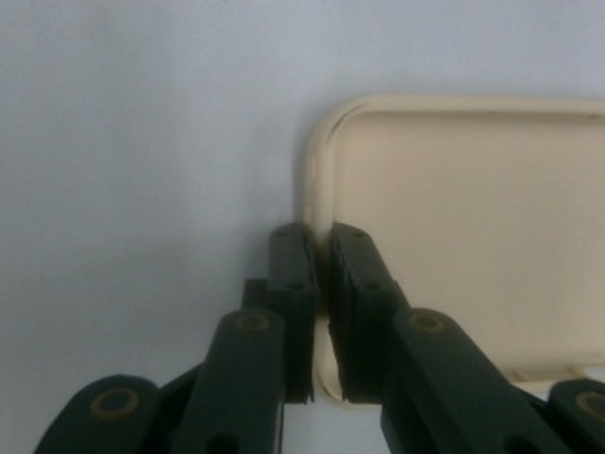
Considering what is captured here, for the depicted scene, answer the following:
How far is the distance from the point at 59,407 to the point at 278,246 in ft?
0.255

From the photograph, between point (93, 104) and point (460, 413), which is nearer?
point (460, 413)

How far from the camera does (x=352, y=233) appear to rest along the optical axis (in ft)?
0.295

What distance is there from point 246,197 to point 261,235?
1.1 cm

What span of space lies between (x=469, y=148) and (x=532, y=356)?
0.064m

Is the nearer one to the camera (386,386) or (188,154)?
(386,386)

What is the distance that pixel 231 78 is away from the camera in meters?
0.100

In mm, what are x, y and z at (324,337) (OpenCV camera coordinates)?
(5, 25, 93)

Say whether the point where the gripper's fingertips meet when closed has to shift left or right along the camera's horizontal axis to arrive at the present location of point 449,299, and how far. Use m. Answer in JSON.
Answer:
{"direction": "right", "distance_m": 0.034}

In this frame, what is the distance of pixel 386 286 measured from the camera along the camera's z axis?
7.3cm

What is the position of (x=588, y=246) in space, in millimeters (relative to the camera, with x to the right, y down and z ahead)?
(75, 5, 111)

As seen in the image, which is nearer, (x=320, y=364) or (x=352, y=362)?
(x=352, y=362)

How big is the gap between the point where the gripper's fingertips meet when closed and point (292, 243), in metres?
0.028

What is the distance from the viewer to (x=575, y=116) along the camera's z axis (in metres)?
0.119

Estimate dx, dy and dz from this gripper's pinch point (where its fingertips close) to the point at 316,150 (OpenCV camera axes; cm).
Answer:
(0.1, -2.6, -0.8)

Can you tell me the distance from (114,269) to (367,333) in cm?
6.7

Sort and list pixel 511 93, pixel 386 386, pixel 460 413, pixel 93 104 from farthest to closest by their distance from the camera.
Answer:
pixel 511 93, pixel 93 104, pixel 386 386, pixel 460 413

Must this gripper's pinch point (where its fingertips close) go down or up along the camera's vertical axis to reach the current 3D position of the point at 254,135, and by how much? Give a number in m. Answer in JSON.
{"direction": "up", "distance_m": 0.030}

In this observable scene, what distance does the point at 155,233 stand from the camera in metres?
0.103

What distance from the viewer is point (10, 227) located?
9.5 cm

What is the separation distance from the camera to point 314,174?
99 millimetres

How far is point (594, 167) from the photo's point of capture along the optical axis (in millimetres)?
111

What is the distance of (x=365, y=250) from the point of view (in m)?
0.084

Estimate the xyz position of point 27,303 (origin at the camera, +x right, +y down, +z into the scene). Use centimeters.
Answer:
(-6.9, 1.9, 9.9)

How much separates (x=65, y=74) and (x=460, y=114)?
0.311 feet

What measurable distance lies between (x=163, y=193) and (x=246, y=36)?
0.143ft

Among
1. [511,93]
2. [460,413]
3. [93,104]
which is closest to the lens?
[460,413]
